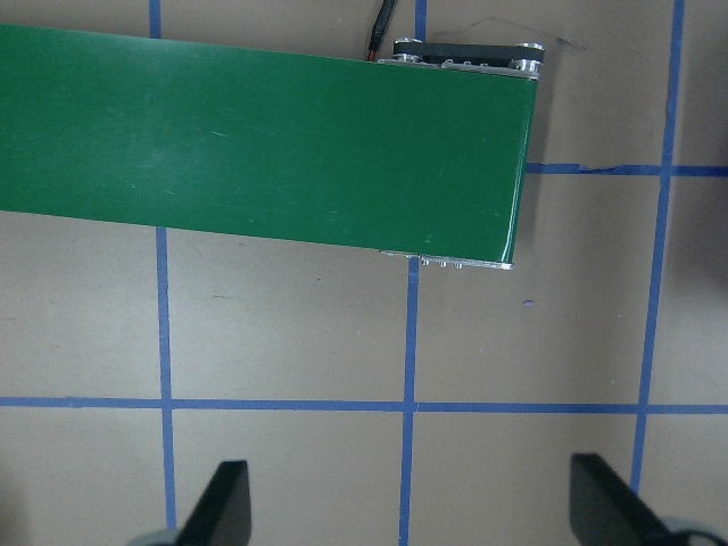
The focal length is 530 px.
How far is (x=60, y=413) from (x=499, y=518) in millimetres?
469

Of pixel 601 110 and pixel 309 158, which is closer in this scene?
pixel 309 158

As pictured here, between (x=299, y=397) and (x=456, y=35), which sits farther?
(x=299, y=397)

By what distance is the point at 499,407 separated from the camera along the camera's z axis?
0.540 metres

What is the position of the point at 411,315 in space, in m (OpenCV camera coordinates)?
(0.040, 0.046, 0.524)

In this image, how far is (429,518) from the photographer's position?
0.557 metres

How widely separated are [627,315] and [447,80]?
0.978ft

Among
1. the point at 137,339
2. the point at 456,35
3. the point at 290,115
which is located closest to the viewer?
the point at 290,115

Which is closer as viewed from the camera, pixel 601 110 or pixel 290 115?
pixel 290 115

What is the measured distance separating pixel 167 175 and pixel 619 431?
50.4 centimetres

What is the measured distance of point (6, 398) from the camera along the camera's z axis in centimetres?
53.1

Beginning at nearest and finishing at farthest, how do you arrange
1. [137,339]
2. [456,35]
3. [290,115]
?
[290,115] < [456,35] < [137,339]

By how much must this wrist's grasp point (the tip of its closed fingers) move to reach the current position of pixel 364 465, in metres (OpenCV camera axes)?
(-0.017, 0.145, 0.388)

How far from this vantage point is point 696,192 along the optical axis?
0.510 meters

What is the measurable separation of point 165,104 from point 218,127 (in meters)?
0.046

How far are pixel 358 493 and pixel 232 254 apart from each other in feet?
0.922

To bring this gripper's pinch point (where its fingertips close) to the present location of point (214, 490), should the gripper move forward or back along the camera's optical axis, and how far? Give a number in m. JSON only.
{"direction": "back", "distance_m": 0.033}

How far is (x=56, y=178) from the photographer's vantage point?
16.93 inches

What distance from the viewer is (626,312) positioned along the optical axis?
527 mm

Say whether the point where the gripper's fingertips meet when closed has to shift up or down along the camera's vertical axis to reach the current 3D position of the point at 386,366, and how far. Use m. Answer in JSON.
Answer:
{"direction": "down", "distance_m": 0.039}

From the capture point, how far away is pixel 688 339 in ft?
1.745

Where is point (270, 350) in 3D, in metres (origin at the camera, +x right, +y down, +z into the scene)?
(-0.101, 0.082, 0.527)

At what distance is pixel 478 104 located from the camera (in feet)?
1.392

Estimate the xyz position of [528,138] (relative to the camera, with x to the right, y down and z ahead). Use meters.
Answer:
(0.130, -0.108, 0.433)

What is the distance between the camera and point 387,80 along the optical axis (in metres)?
0.422

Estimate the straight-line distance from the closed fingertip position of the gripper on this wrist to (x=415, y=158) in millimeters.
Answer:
311

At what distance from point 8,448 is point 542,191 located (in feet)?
1.970
